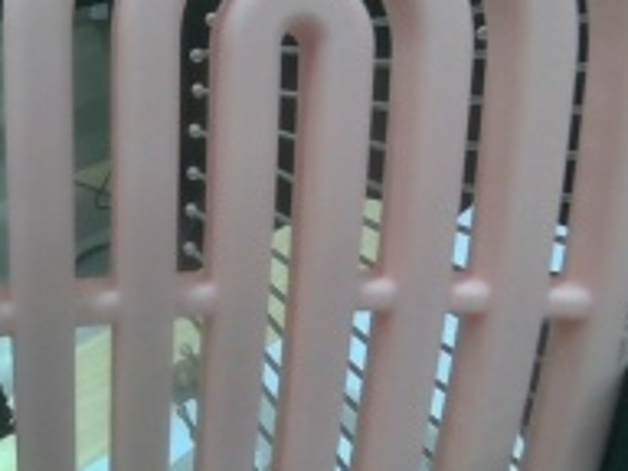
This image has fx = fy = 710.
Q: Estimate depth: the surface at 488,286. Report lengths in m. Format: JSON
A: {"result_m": 0.067}
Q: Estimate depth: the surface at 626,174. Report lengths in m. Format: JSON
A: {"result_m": 0.069}
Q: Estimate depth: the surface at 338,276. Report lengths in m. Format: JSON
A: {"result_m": 0.064}
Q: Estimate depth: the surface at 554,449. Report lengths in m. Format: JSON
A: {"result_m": 0.072}
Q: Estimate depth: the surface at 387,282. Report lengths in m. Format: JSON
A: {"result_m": 0.066}
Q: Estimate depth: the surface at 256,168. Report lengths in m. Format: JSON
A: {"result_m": 0.063}
